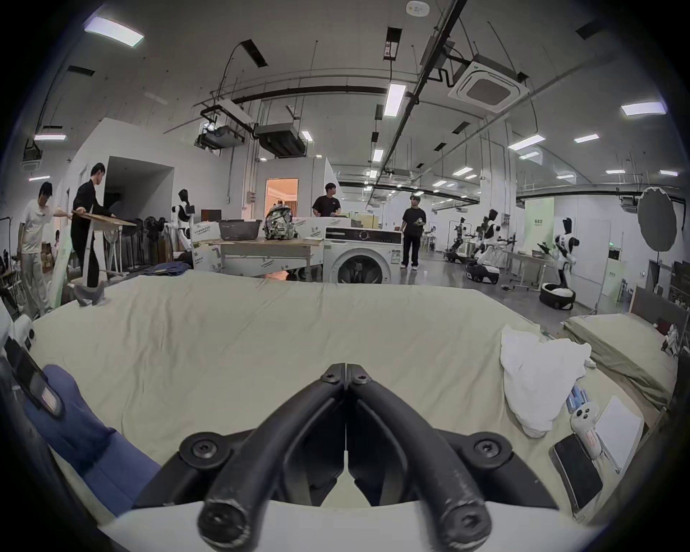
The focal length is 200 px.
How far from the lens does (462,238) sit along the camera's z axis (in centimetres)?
599.7

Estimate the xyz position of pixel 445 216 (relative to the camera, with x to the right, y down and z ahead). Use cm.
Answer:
(364.9, -216.8, 665.3)

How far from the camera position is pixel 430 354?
444mm

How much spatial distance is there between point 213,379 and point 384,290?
0.749 metres

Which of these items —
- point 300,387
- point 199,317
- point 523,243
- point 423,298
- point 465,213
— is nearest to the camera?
point 300,387

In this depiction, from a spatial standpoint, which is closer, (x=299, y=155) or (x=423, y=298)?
(x=423, y=298)

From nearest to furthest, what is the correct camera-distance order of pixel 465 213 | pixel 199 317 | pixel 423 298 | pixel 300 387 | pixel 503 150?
pixel 300 387 < pixel 199 317 < pixel 423 298 < pixel 503 150 < pixel 465 213

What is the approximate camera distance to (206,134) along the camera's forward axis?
12.611 feet

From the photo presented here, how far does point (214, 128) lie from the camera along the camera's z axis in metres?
3.766

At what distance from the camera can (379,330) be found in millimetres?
563

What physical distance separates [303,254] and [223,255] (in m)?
0.715

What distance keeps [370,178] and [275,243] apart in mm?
7316

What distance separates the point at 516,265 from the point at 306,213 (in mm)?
6409

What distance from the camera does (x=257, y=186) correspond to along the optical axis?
601.9cm

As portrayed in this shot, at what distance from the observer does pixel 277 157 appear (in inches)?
228.63

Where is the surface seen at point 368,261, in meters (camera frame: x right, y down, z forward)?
(0.179, -0.111, 1.559)

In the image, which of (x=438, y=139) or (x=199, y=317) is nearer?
(x=199, y=317)

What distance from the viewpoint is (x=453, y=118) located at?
4.992 meters

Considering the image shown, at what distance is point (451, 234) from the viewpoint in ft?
21.840

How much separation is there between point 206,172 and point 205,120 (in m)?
1.583

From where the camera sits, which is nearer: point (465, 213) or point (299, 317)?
point (299, 317)

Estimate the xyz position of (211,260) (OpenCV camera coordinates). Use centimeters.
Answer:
(-144.5, -16.8, 190.3)

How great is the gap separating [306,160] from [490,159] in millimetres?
5949
